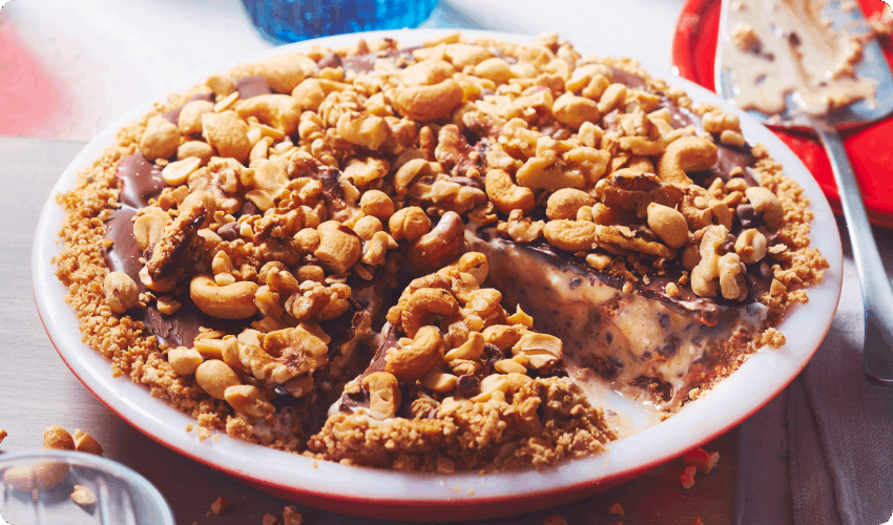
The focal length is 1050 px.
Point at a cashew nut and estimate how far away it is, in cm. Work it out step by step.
Position in the image: (223, 297)
Edges: (189, 290), (256, 308)
Span in the image = √((256 - 189)² + (308 - 290)²) = 69 px
True span ≈ 2.1 cm
Distance = focal length · true span / span in the image = 1050 · 2.1 / 69 = 32.0 cm
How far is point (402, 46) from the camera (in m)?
0.441
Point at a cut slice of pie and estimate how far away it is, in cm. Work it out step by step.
Position in the image: (461, 386)
Edges: (346, 389), (577, 384)
Span in the image = √((577 - 346)² + (389 - 384)²) = 231 px
True span ≈ 6.7 cm
Distance = focal length · true span / span in the image = 1050 · 6.7 / 231 = 30.5 cm
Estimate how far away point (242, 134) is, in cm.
37.1
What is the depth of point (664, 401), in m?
0.362
